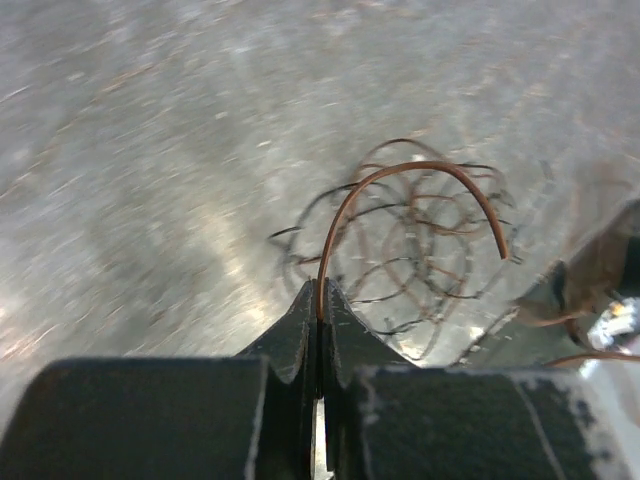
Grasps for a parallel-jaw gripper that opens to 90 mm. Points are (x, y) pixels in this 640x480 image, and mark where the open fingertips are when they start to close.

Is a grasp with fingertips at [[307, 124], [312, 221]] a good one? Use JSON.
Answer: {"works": false, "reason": "finger_hits_object"}

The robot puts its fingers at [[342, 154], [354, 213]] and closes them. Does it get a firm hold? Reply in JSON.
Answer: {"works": true}

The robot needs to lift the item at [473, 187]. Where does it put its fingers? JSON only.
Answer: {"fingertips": [[391, 129], [397, 210]]}

